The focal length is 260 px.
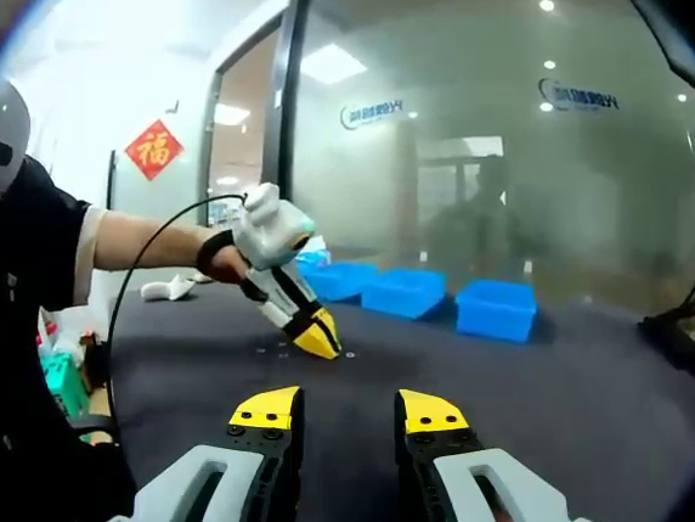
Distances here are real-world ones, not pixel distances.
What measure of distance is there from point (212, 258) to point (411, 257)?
0.559 m

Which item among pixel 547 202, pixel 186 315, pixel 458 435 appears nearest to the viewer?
pixel 458 435

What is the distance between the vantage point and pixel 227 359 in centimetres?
26.0

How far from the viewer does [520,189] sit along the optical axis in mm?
500

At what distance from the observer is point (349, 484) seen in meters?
0.110

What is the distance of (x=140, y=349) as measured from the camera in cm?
24.4

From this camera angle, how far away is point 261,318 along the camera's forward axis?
0.406 metres

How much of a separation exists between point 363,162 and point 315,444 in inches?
30.41

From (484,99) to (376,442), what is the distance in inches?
29.44

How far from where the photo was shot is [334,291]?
506mm

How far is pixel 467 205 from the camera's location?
593 millimetres

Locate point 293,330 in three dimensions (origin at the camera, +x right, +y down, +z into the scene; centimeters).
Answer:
(-5.6, 7.1, 25.6)

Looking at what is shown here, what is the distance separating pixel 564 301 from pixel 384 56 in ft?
2.973

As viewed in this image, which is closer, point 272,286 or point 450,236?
point 272,286

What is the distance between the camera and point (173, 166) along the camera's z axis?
1392 millimetres

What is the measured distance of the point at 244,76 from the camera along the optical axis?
4.291 feet

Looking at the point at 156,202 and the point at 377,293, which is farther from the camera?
the point at 156,202

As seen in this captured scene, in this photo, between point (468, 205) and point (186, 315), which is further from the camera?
point (468, 205)

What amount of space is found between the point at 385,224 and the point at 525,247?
402 mm

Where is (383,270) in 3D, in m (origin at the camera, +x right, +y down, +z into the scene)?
(0.109, 0.029, 0.777)

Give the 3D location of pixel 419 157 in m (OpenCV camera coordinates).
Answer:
(0.200, -0.289, 0.657)

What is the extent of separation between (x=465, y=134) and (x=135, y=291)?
98.5 centimetres

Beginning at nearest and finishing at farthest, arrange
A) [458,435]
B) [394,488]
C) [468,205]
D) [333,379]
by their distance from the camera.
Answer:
[458,435], [394,488], [333,379], [468,205]
